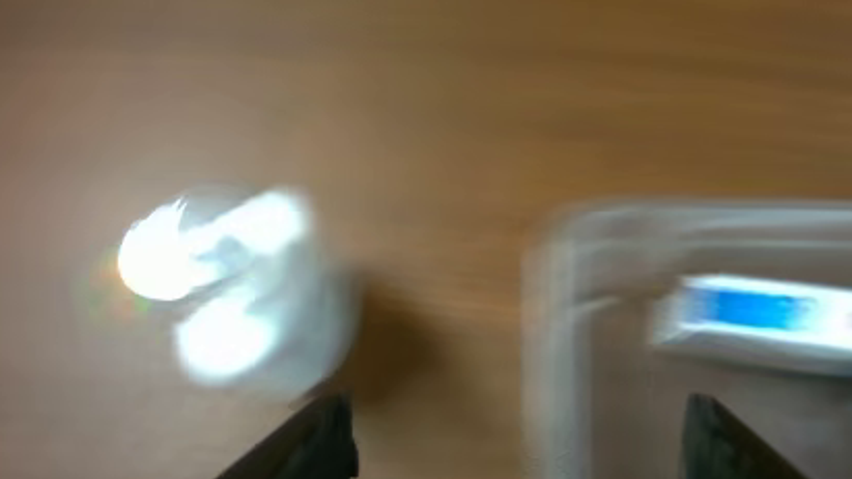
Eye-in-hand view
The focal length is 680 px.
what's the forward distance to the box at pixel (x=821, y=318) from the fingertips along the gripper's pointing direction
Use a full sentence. The box at pixel (x=821, y=318) lies ahead of the gripper tips, along the gripper axis, by 14.7 cm.
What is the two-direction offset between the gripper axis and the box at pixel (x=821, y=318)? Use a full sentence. It's 12.1 cm right and 9.2 cm down in the gripper's frame.
